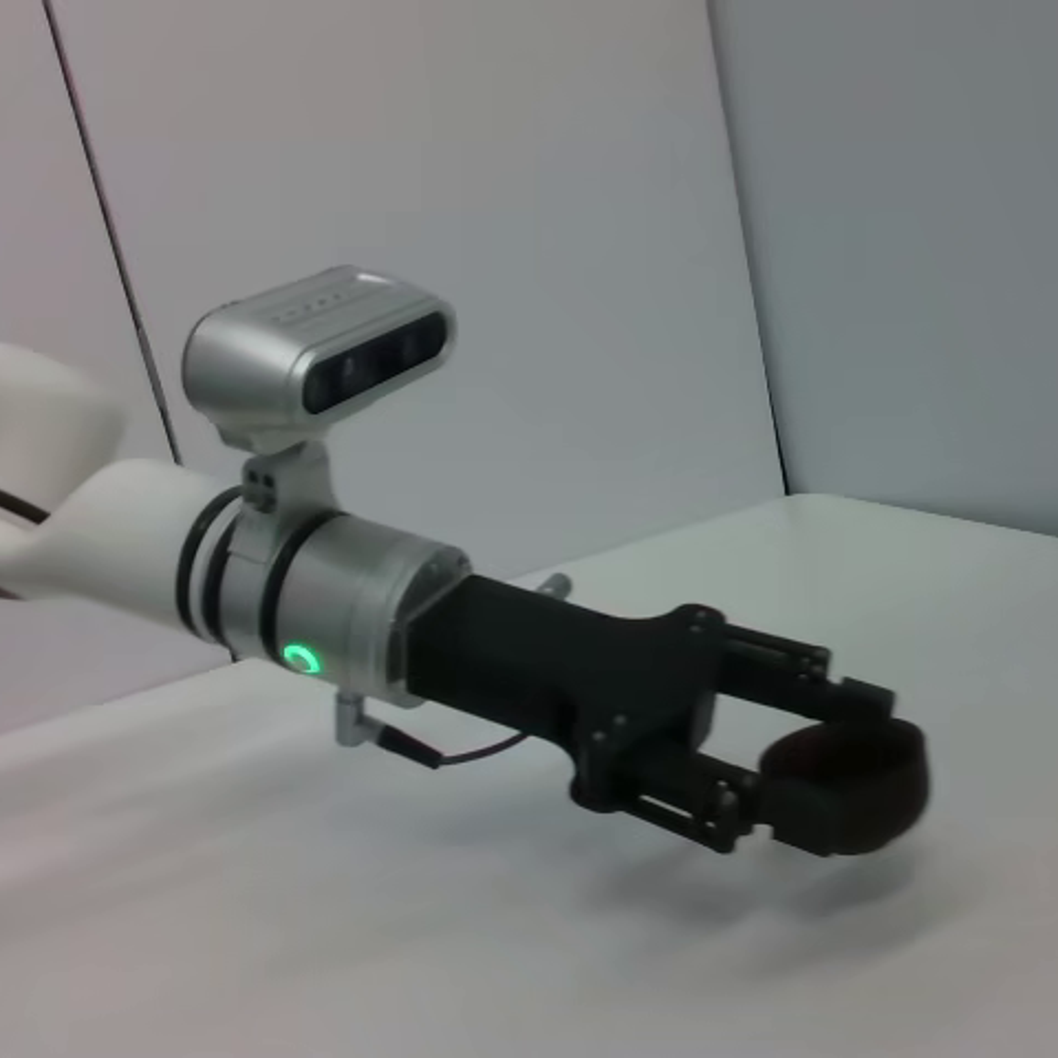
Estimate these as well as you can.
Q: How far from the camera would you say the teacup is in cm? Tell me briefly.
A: The camera is 38.0 centimeters from the teacup.
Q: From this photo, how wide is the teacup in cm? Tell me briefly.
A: The teacup: about 5.3 centimeters.
